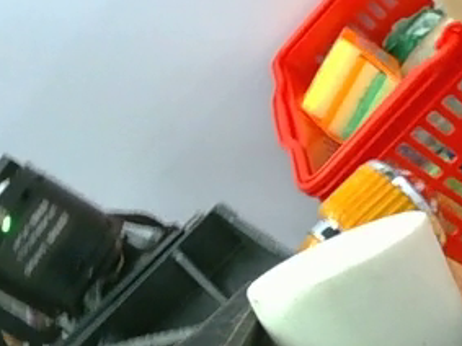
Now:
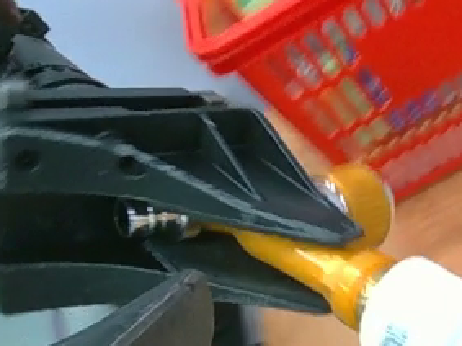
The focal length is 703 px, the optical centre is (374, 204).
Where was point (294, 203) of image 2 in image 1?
moved
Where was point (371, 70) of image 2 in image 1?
out of view
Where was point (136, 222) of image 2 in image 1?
out of view
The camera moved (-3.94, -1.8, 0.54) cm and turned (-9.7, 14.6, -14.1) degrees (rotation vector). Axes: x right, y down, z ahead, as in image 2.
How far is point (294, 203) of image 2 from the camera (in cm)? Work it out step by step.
Match in image 1: it moved, so can't triangulate
Depth ≈ 25.3 cm
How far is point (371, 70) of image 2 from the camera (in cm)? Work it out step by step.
Match in image 1: out of view, so can't triangulate
Depth ≈ 50.0 cm
